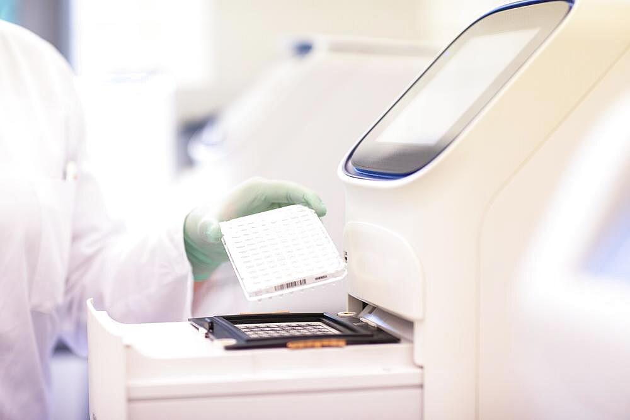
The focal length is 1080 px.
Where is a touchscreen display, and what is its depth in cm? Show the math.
Location: (455, 87)
Edges: (386, 141), (538, 28)
Apparent size = sqrt((538 - 386)^2 + (141 - 28)^2) = 189 px
True size ≈ 16.5 cm
Distance from the camera = focal length * true size / apparent size = 1080 * 16.5 / 189 = 94.3 cm
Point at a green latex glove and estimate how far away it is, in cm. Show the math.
Location: (235, 208)
Edges: (186, 249), (298, 184)
Apparent size = sqrt((298 - 186)^2 + (249 - 184)^2) = 129 px
True size ≈ 13.2 cm
Distance from the camera = focal length * true size / apparent size = 1080 * 13.2 / 129 = 110.5 cm
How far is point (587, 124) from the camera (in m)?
0.903
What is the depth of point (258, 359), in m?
0.871
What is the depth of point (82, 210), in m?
1.303
